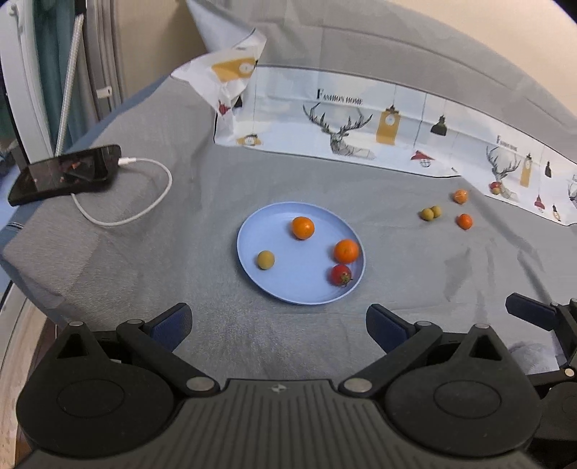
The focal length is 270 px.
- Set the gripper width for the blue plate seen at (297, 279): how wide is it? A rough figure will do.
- About 20cm.
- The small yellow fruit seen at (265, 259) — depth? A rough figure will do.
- About 38cm.
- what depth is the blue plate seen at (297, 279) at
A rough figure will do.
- About 38cm.
